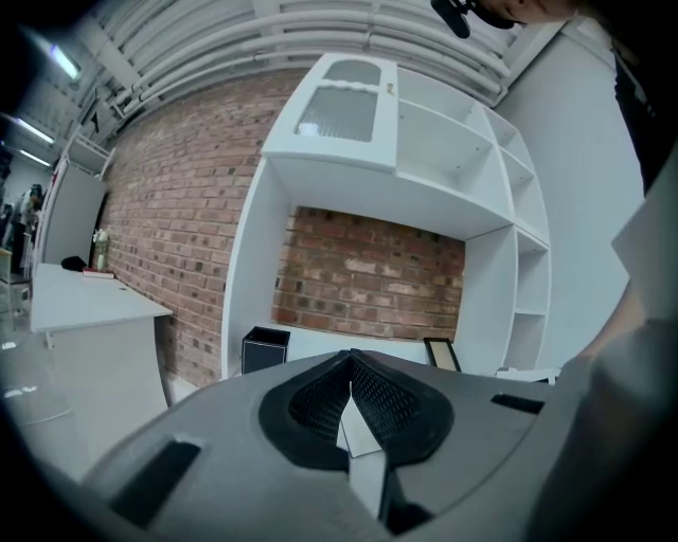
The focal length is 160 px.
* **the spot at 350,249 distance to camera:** 59.7 cm.
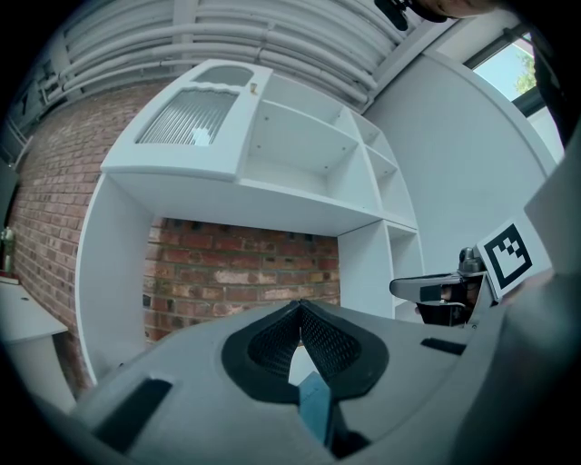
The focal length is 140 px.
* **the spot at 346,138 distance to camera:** 43.6 cm.
